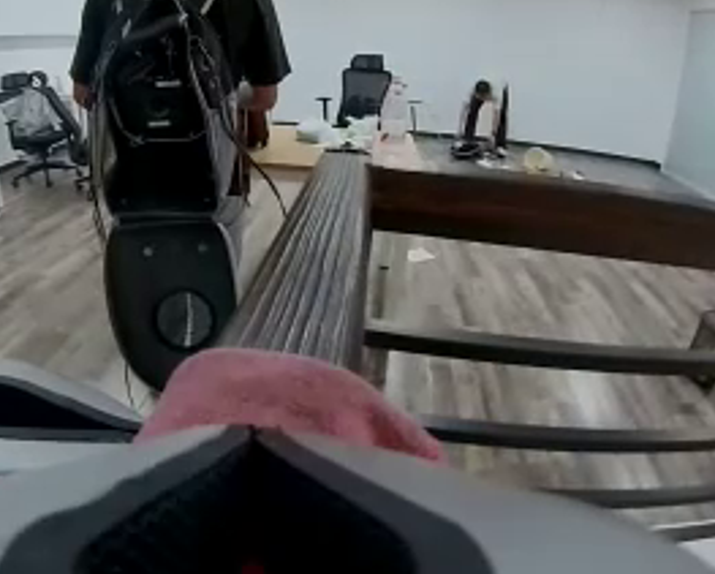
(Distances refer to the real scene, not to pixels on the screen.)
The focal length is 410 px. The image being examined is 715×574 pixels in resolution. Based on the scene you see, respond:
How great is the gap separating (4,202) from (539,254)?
3913 millimetres

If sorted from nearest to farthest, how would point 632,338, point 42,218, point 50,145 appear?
point 632,338 → point 42,218 → point 50,145

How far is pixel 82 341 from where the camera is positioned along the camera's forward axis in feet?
4.69

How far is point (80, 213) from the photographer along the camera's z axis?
97.15 inches

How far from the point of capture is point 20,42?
2.73 m

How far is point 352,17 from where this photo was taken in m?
4.56

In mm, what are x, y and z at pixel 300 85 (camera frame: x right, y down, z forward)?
(-654, -2579, 4892)

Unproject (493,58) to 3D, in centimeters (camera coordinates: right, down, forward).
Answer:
(181.4, -277.1, 477.1)

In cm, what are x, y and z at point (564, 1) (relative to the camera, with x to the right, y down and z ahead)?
(279.5, -342.9, 444.4)

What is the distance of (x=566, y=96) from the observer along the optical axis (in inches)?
194.67

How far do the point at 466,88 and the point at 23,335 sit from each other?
5.28m

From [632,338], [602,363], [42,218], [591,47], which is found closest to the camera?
[602,363]

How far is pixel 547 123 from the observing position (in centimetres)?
510.2

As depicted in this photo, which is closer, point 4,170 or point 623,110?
point 4,170

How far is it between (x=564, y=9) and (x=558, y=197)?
5777 mm

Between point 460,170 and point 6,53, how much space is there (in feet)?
14.84

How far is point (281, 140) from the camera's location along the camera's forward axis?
1.61 m

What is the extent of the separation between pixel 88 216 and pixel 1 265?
806mm

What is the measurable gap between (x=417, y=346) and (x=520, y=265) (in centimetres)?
209.4

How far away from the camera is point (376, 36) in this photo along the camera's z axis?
15.289 feet

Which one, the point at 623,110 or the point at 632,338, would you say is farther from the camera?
the point at 623,110

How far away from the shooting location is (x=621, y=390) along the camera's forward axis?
160.9cm
